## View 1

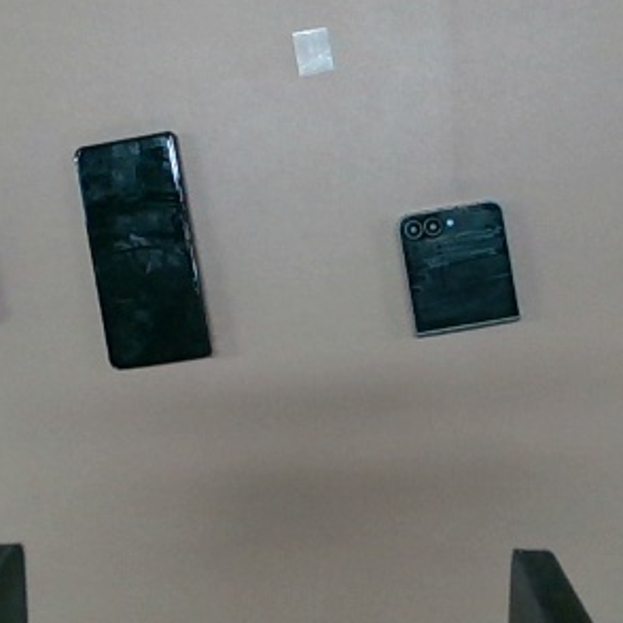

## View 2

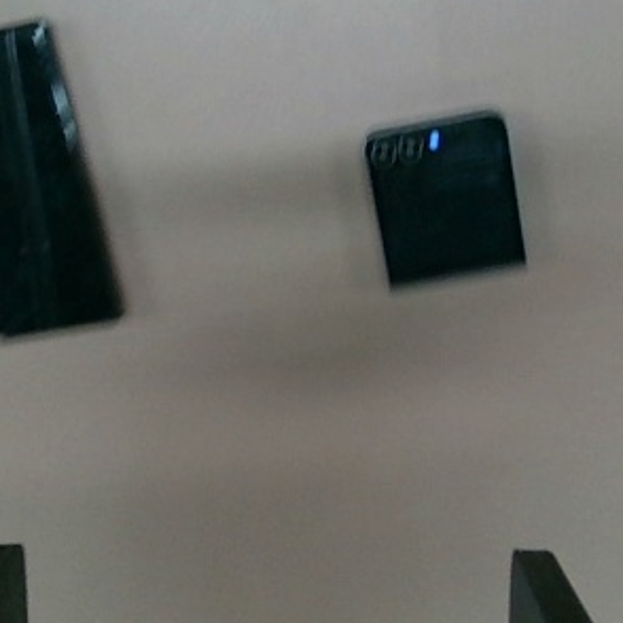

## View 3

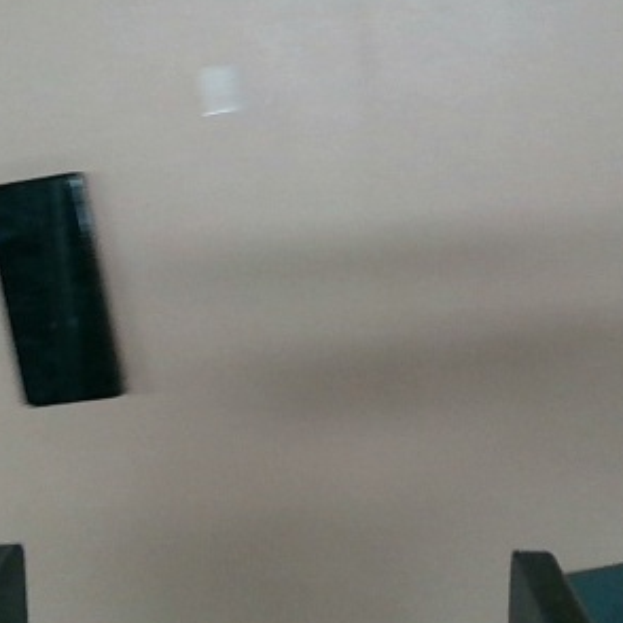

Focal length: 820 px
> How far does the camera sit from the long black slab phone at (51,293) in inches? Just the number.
22.2
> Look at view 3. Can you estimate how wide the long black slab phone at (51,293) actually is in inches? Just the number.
2.8
